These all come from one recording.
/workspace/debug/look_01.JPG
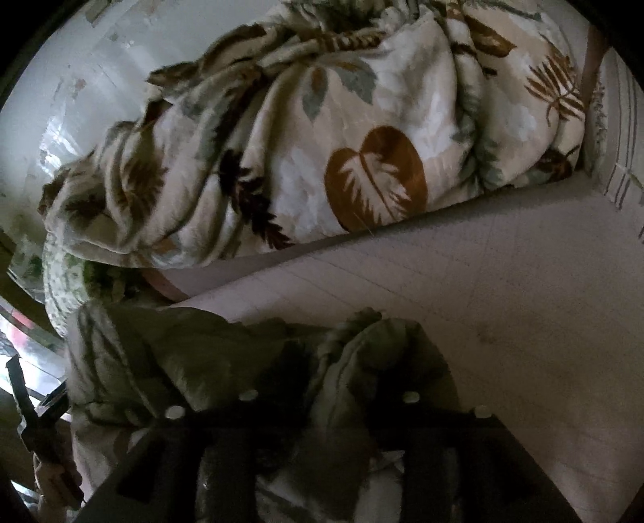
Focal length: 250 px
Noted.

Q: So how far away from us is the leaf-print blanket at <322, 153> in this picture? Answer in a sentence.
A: From the viewpoint of this photo, the leaf-print blanket at <322, 153> is 9.2 inches away.
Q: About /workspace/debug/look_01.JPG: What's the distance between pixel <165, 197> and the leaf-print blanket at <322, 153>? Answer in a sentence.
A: Measured point to point, pixel <165, 197> and the leaf-print blanket at <322, 153> are 8.4 inches apart.
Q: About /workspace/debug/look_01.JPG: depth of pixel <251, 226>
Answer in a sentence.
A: The distance between the camera and pixel <251, 226> comes out to 11.4 inches.
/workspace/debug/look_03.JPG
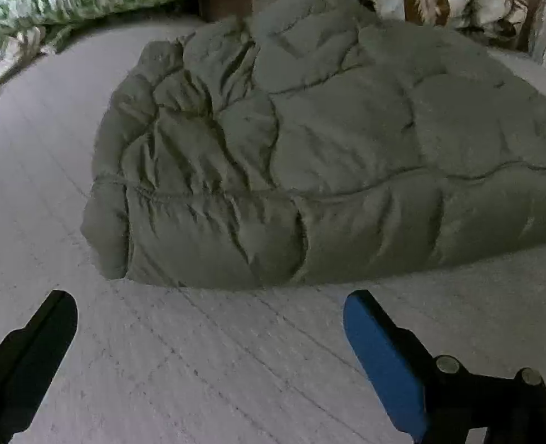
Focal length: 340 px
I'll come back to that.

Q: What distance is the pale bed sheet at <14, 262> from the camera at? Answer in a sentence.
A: The z-distance from the camera to the pale bed sheet at <14, 262> is 9.0 inches.
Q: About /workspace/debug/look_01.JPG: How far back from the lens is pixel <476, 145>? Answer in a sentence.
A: The range from the camera to pixel <476, 145> is 7.3 inches.
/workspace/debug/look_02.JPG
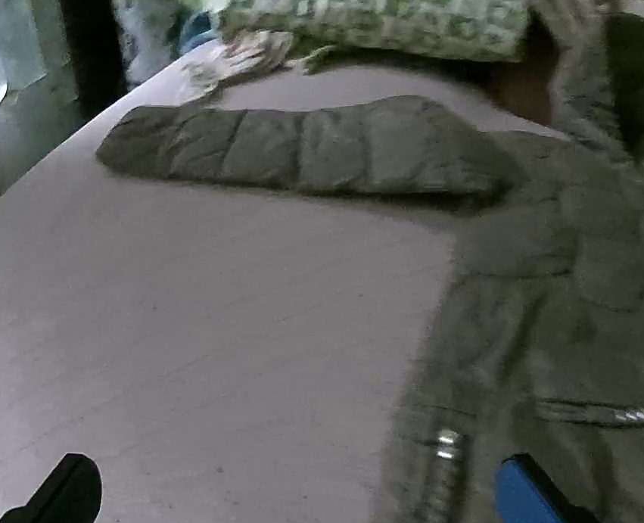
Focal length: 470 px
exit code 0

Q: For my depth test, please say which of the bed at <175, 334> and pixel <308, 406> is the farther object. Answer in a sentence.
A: Of the pair the bed at <175, 334> and pixel <308, 406>, the one farther out is the bed at <175, 334>.
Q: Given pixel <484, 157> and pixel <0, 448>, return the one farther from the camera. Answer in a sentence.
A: Of pixel <484, 157> and pixel <0, 448>, the more remote from the camera is pixel <484, 157>.
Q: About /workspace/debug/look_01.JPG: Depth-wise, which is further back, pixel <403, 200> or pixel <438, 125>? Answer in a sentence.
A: Of pixel <403, 200> and pixel <438, 125>, the more distant from the viewpoint is pixel <403, 200>.
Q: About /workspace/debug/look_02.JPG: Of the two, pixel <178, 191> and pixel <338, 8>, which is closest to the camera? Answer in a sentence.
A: Comparing pixel <178, 191> with pixel <338, 8>, the nearer to the camera is pixel <178, 191>.
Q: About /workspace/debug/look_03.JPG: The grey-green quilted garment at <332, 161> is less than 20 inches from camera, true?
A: yes
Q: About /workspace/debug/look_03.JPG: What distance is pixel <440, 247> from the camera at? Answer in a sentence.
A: Looking through the camera, pixel <440, 247> is about 8.1 inches away.
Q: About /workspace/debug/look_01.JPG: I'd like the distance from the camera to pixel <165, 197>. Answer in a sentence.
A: The depth of pixel <165, 197> is 10.5 inches.
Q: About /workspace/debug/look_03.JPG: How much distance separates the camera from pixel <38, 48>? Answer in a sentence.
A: Pixel <38, 48> is at a depth of 18.3 inches.
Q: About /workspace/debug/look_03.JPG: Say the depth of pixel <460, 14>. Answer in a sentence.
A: Pixel <460, 14> appears at a camera distance of 21.6 inches.
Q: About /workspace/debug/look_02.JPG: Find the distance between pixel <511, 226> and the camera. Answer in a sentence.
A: The scene depth at pixel <511, 226> is 13.5 inches.
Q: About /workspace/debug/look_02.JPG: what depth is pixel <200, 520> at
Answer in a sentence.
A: Judging by eye, pixel <200, 520> is 7.9 inches from the camera.
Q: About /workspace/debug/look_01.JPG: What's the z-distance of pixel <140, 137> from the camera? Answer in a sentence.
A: Pixel <140, 137> has a depth from the camera of 10.0 inches.
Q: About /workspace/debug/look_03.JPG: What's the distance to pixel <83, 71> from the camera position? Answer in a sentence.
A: The photo places pixel <83, 71> at a depth of 17.0 inches.
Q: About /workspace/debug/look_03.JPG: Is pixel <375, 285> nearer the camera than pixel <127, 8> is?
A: yes
